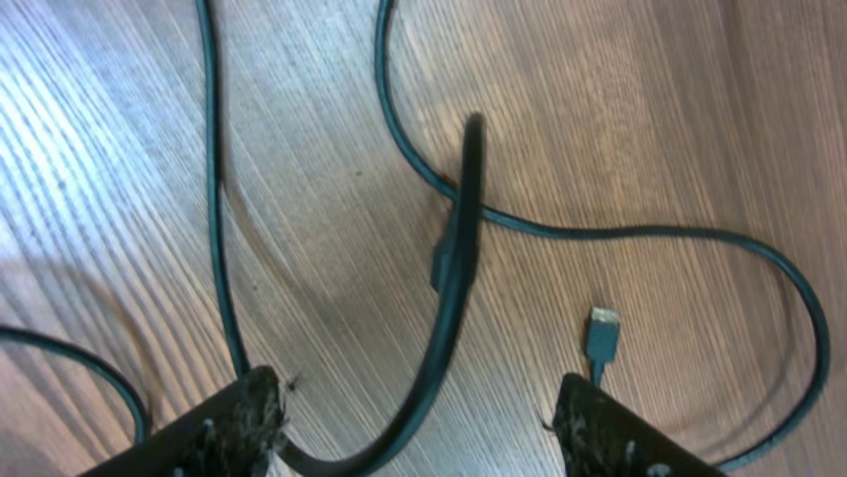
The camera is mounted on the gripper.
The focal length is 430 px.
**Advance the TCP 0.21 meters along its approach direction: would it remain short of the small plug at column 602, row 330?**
No

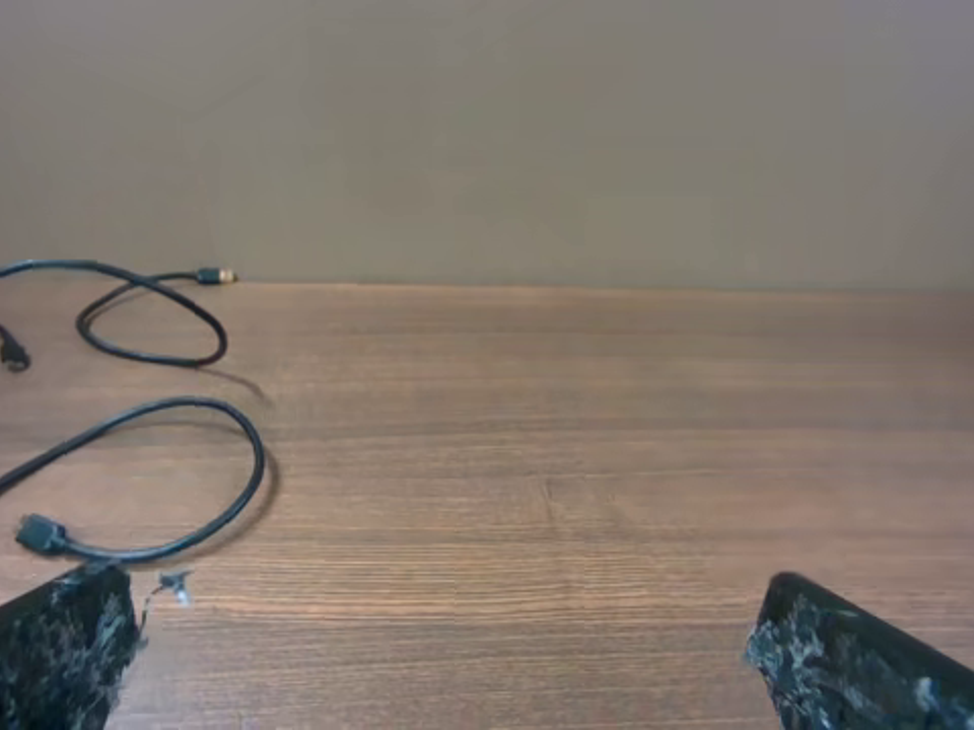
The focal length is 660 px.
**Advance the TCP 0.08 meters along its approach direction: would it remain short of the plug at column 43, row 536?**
Yes

